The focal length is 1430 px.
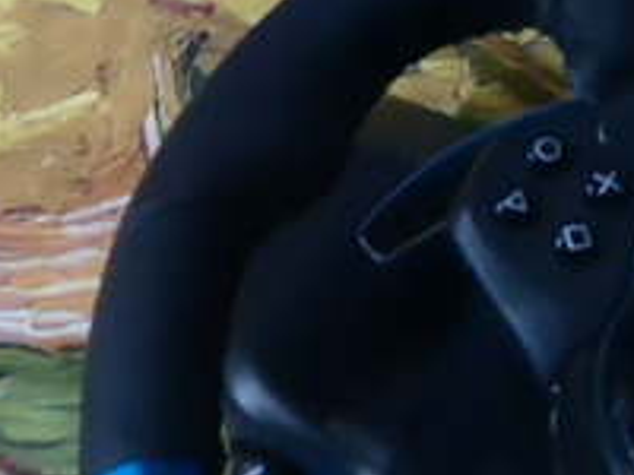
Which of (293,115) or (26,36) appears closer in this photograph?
(293,115)

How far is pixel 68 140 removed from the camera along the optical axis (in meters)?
0.525

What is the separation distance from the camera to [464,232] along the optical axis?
0.312m

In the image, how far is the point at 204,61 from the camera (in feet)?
1.607

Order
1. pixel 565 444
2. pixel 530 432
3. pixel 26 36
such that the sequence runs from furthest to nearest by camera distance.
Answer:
pixel 26 36
pixel 530 432
pixel 565 444

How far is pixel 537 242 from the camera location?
12.16 inches

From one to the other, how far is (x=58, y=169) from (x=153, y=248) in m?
0.245

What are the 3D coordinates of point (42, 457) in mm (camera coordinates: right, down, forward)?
(-111, 90, 581)

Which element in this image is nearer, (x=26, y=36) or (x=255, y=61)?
(x=255, y=61)

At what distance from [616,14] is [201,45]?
196 mm

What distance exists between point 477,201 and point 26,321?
292 millimetres

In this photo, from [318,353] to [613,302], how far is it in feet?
0.215

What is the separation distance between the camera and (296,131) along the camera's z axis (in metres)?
0.312

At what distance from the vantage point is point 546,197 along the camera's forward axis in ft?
1.025

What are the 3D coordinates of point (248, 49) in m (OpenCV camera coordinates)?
(-0.015, -0.043, 0.321)

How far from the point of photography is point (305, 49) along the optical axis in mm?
319

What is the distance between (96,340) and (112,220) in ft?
0.798

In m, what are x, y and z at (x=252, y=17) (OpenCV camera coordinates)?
(-0.022, -0.074, 0.477)

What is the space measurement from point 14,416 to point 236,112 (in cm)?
30.5

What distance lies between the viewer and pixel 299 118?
0.313 m

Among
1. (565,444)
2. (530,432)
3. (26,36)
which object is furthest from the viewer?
(26,36)

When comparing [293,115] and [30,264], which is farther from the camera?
[30,264]

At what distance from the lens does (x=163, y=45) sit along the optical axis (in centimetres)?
49.5
